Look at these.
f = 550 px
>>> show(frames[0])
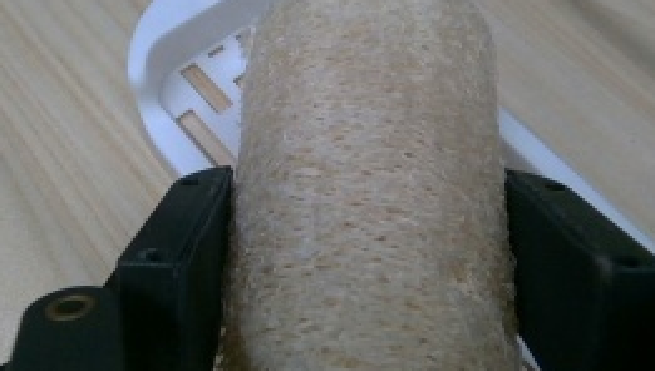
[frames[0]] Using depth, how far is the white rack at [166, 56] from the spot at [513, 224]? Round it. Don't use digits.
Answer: nine centimetres
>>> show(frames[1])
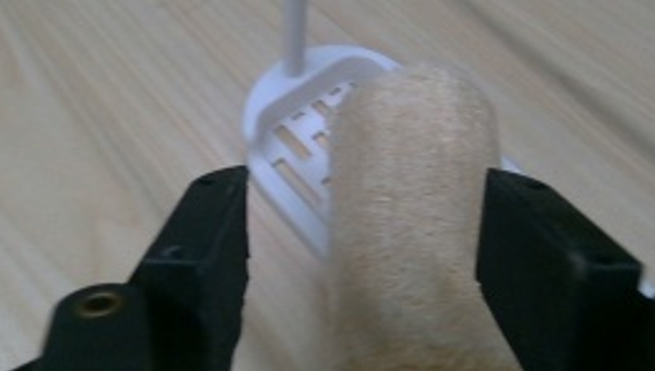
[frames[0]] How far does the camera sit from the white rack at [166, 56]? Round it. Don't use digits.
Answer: thirteen centimetres
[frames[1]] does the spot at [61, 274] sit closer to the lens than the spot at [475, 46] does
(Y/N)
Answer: Y
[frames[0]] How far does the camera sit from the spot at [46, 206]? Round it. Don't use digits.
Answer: thirteen centimetres
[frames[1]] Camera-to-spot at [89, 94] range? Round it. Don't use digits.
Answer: twenty centimetres
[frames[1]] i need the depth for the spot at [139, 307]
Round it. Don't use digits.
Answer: seven centimetres
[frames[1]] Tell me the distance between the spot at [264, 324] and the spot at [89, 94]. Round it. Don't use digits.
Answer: eleven centimetres
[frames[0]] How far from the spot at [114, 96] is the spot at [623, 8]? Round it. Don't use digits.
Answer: fifteen centimetres
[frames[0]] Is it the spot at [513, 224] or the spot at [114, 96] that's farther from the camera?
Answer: the spot at [114, 96]
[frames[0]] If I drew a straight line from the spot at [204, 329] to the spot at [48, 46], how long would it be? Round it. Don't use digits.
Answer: eleven centimetres
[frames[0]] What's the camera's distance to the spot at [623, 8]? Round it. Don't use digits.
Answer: seventeen centimetres
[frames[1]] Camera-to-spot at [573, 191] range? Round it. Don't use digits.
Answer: twenty centimetres
